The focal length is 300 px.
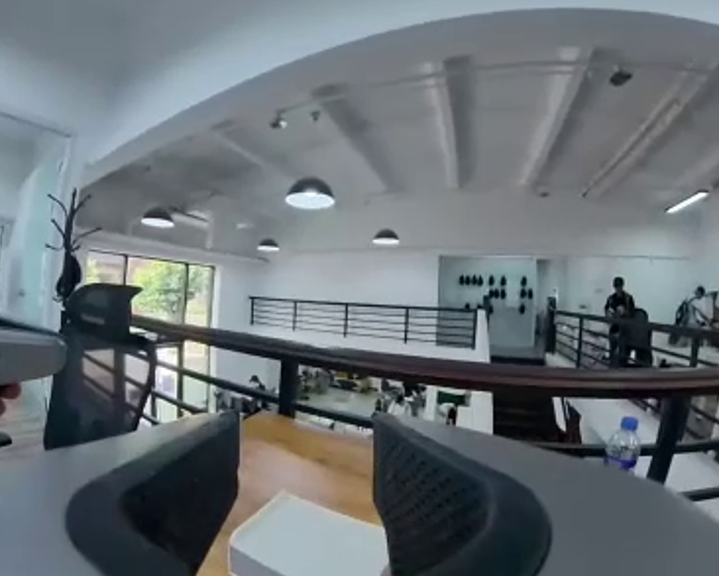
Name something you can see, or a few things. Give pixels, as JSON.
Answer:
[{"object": "box", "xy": [313, 557]}]

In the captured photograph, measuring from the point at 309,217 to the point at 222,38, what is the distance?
566.4 centimetres

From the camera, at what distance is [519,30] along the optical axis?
847 mm

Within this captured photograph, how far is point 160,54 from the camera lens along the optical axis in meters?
1.527

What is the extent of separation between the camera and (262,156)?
14.301 ft

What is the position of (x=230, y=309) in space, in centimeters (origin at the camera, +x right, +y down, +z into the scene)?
(-323.6, 57.5, 703.4)

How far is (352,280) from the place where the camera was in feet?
22.107

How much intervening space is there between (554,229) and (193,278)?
7894mm

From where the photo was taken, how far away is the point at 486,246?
5691 mm

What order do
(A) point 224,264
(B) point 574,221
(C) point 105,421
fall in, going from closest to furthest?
1. (C) point 105,421
2. (B) point 574,221
3. (A) point 224,264

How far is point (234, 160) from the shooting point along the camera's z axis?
4.463 meters

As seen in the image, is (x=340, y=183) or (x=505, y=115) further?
(x=340, y=183)

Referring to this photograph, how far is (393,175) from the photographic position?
556.7 centimetres

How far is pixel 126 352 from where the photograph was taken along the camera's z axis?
686 millimetres

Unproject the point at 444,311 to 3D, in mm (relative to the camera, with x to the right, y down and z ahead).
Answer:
(1718, 475, 5983)

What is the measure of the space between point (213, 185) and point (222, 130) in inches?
75.68

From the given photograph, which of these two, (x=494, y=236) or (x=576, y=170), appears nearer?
(x=576, y=170)

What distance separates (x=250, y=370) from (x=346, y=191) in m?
4.443
